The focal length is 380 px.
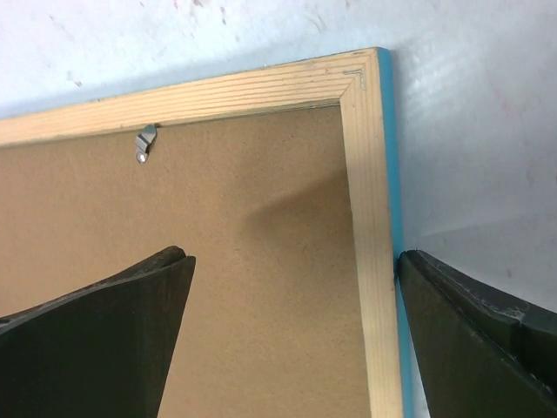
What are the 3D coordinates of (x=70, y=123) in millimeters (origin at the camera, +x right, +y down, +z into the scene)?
(-114, -47, 214)

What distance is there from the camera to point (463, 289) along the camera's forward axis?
0.095m

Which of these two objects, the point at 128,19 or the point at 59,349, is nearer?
the point at 59,349

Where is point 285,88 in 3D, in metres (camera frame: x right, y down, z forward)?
(0.003, -0.048, 0.149)

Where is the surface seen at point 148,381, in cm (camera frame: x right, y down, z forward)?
(-3.8, 5.1, 11.3)

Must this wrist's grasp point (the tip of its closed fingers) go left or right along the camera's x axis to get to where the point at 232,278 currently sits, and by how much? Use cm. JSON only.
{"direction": "left", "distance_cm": 2.9}

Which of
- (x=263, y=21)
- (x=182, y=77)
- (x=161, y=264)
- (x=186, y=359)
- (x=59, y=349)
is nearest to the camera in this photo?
(x=59, y=349)

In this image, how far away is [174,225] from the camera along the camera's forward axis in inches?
8.18

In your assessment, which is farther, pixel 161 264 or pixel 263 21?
pixel 263 21

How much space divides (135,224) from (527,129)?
197 mm

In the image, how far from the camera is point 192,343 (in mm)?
227

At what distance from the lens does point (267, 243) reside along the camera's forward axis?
0.183m

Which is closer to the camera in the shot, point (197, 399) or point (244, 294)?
point (244, 294)

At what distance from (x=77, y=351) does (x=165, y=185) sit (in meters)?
0.133

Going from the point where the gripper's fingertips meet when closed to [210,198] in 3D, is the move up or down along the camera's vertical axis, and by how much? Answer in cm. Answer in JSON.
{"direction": "up", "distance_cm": 2.3}

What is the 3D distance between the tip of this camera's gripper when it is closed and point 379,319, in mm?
47

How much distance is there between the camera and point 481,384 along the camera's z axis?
0.262 ft

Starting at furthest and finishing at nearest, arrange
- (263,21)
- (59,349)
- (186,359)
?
(186,359), (263,21), (59,349)

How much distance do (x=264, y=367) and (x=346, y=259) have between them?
0.085 metres

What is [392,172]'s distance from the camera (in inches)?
5.66

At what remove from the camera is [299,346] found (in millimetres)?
190

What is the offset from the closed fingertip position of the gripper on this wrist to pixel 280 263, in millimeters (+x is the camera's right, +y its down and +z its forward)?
(-4, 8, 33)

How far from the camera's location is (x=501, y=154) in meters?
0.131

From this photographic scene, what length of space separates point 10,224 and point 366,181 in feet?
0.883

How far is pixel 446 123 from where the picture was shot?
0.137 metres

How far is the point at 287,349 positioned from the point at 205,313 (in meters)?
0.052

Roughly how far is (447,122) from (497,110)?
0.017 metres
